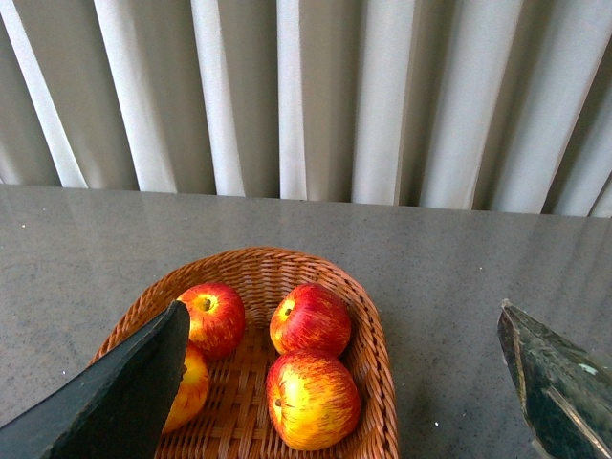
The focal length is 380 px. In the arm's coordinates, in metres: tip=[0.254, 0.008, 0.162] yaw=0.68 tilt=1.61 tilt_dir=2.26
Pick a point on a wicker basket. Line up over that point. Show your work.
Wicker basket: pixel (232, 427)
Spot straight below the gripper: below the image
Offset right in the image: about -0.062 m
Offset up in the image: about 0.121 m
Image right, in the arm's axes = (cos(yaw), sin(yaw)) = (cos(0.68), sin(0.68)) = (0.778, 0.629)
Image up, in the arm's axes = (-sin(yaw), cos(yaw)) = (-0.629, 0.778)
Move = offset right * image right + offset up * image up = -0.062 * (0.778, 0.629) + 0.121 * (-0.629, 0.778) = (-0.124, 0.055) m
Target = tip + move = (0.254, 0.008) + (-0.124, 0.055) = (0.130, 0.063) m
Length of the move = sqrt((-0.124)^2 + 0.055^2) = 0.136 m
Lined up already (within 0.02 m)? 0.136 >= 0.02, so no
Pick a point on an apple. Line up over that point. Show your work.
Apple: pixel (311, 389)
Spot straight below the gripper: below the image
Offset right in the image: about 0.000 m
Offset up in the image: about 0.103 m
Image right, in the arm's axes = (cos(yaw), sin(yaw)) = (cos(0.68), sin(0.68)) = (0.778, 0.629)
Image up, in the arm's axes = (-sin(yaw), cos(yaw)) = (-0.629, 0.778)
Move = offset right * image right + offset up * image up = 0.000 * (0.778, 0.629) + 0.103 * (-0.629, 0.778) = (-0.065, 0.080) m
Target = tip + move = (0.254, 0.008) + (-0.065, 0.080) = (0.189, 0.088) m
Length of the move = sqrt((-0.065)^2 + 0.080^2) = 0.103 m
Lined up already (within 0.02 m)? 0.103 >= 0.02, so no
